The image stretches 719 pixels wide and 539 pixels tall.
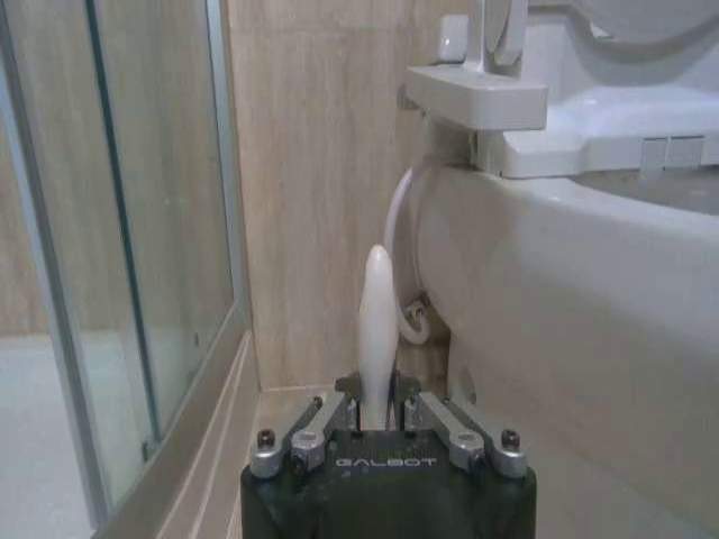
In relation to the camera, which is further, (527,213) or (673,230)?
(527,213)

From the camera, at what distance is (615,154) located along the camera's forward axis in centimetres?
43.3

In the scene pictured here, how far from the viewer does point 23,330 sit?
2.569ft

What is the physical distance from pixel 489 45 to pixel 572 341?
300mm

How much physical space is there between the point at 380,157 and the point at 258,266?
1.053 ft

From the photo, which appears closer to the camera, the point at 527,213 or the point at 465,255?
the point at 527,213

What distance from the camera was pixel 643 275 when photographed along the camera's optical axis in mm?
258

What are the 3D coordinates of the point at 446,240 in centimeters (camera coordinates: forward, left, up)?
(52.0, -11.8, 3.7)

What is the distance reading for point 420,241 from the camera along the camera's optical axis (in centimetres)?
61.4

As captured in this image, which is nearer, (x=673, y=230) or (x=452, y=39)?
(x=673, y=230)

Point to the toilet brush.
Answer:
(380,319)

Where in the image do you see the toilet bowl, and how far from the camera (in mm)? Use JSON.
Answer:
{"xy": [562, 292], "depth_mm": 322}

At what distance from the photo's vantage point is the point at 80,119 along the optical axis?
1.165ft

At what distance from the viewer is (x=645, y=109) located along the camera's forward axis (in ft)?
1.50

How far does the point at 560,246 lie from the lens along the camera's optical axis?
0.32 meters

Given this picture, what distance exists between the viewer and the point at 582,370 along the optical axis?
314 mm

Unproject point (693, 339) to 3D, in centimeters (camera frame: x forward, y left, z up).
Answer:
(23.4, -21.3, -3.1)

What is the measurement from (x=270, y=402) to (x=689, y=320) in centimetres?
77.2

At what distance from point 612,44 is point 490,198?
227 mm
